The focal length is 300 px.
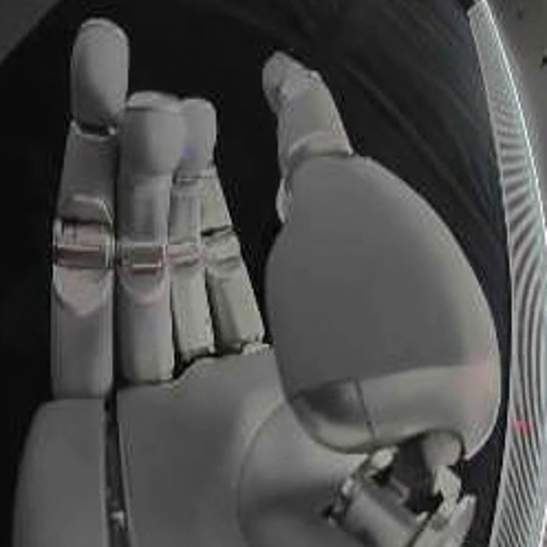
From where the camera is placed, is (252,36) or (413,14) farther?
(413,14)

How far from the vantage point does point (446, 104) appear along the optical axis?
4.089ft

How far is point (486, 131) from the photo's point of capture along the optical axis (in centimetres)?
148.5

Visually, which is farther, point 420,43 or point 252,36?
point 420,43

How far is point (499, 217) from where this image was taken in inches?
52.25

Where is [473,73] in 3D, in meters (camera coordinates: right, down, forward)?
(1.430, -1.030, 1.601)

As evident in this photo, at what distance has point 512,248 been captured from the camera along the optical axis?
126.8 cm

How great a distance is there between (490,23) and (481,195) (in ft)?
5.700

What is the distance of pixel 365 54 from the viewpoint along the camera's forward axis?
0.976 m

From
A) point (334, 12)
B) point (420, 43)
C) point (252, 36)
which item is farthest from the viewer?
point (420, 43)

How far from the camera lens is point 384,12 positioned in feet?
3.690

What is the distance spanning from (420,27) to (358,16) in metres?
0.604

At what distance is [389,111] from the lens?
0.983 m

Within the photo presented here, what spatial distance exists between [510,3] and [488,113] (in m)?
1.132

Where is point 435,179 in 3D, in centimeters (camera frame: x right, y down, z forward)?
(64.8, -27.0, 105.8)

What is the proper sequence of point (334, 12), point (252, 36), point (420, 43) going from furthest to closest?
point (420, 43) > point (334, 12) > point (252, 36)

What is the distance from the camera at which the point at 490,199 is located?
1304mm

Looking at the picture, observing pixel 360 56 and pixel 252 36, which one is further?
pixel 360 56

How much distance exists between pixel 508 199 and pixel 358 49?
1.144 metres

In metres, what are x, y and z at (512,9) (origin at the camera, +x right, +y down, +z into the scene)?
(2.097, -1.623, 1.598)

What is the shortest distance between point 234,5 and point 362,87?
19.72 inches

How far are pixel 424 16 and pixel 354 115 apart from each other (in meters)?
1.150

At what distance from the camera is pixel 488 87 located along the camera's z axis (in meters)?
1.668
